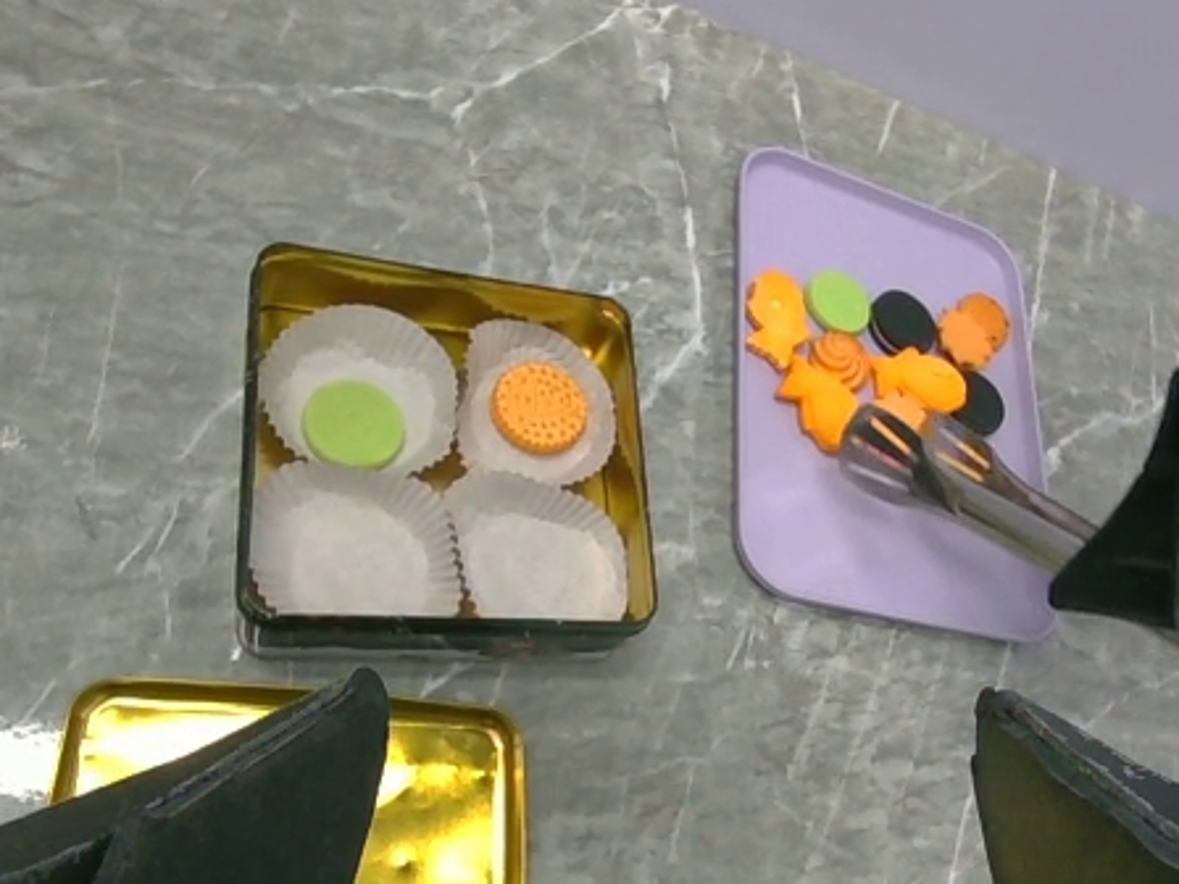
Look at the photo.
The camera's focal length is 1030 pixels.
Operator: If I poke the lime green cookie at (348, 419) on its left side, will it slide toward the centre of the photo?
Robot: Yes
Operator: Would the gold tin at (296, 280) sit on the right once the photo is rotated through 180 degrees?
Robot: Yes
